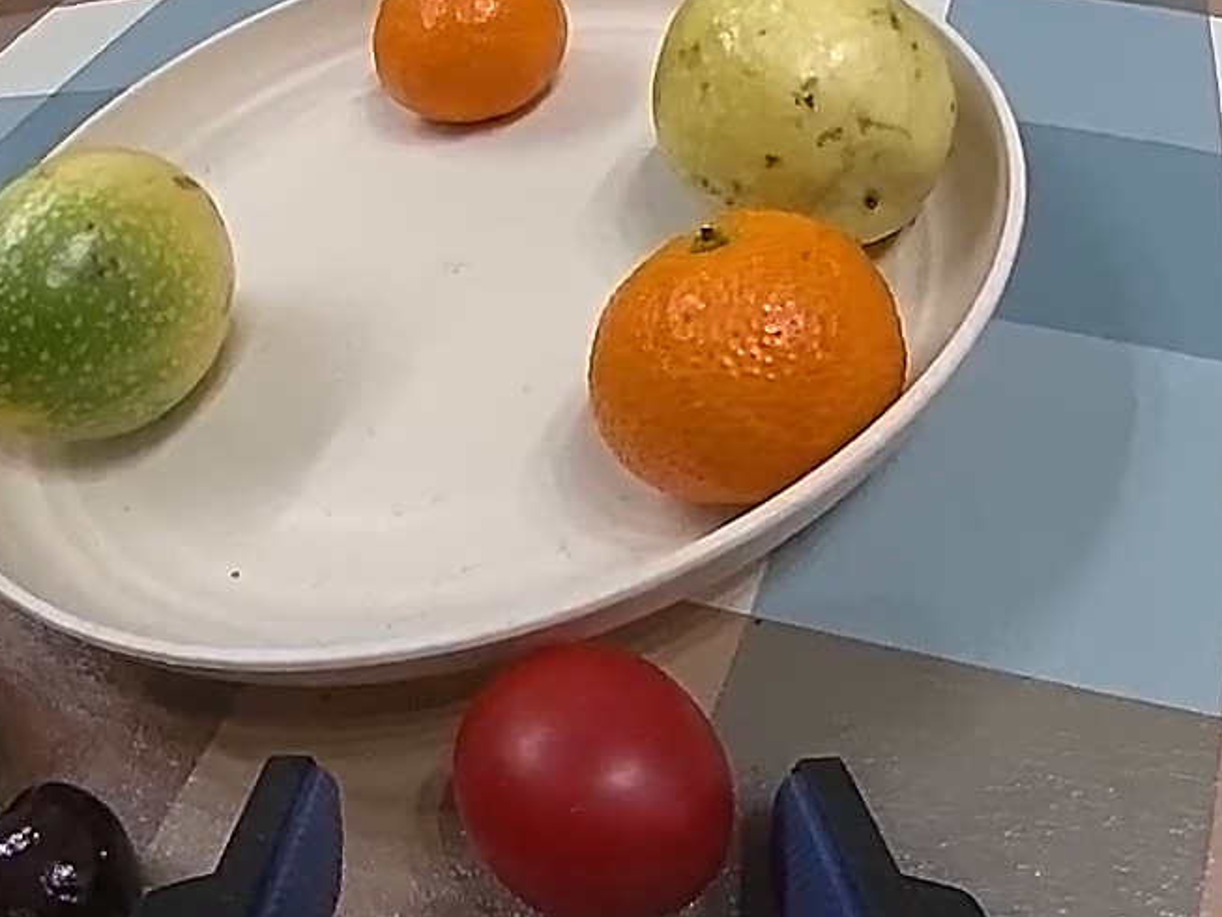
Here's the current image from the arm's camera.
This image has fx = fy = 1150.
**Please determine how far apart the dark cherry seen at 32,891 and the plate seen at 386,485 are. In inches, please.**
3.5 in

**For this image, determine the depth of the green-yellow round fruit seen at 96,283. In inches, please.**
7.1 in

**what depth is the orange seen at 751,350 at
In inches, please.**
5.7 in

